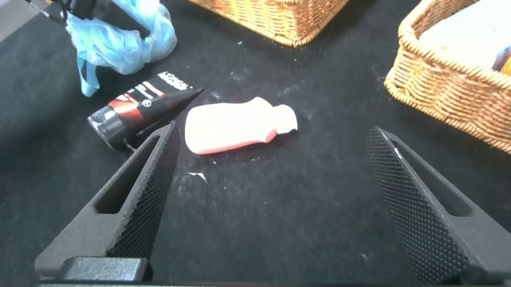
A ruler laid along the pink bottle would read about 119 millimetres.
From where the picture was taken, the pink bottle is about 264 millimetres away.
